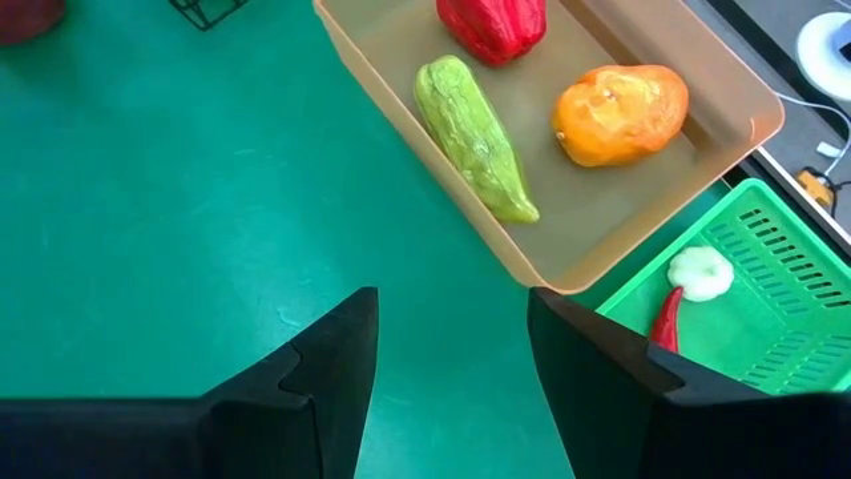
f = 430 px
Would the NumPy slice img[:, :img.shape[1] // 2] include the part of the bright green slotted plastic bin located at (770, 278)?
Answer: No.
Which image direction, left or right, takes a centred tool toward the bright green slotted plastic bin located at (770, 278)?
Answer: Right.
